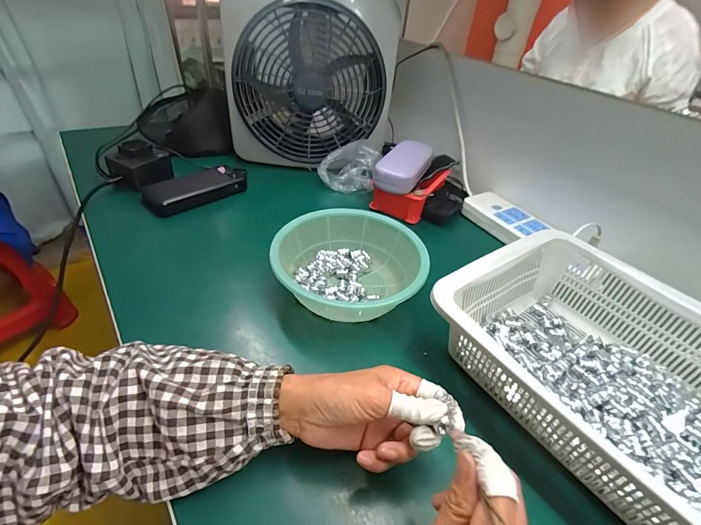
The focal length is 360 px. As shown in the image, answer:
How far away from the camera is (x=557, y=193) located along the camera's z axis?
2.042 feet

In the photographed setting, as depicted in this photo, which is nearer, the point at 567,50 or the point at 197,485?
the point at 197,485

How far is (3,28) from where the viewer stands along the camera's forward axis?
4.074ft

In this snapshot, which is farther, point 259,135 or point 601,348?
point 259,135

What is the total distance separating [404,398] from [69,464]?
24.5cm

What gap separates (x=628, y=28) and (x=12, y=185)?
2.14 m

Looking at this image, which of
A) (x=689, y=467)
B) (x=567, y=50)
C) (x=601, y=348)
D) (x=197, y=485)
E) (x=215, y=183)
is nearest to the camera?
(x=197, y=485)

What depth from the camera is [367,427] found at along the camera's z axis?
0.29 m

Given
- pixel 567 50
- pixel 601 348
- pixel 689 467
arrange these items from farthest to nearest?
pixel 567 50
pixel 601 348
pixel 689 467

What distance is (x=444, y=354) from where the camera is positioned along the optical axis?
1.303ft

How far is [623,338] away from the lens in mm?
421

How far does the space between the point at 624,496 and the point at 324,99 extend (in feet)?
2.15

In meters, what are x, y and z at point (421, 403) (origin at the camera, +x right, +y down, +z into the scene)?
(0.053, 0.107, 0.270)

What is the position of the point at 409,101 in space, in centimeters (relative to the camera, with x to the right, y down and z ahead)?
(11.7, -31.8, 70.9)

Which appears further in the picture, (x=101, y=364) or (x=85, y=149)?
(x=85, y=149)

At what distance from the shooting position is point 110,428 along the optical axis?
26.4cm

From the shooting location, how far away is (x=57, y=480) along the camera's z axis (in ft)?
0.81

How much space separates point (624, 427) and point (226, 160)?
0.74m

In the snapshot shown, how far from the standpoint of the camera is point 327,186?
2.225ft

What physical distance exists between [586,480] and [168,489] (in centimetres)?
33.0

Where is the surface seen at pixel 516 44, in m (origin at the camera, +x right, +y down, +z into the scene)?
(0.966, -1.269, 2.082)

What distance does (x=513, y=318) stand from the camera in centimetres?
43.2

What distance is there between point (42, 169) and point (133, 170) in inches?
47.97
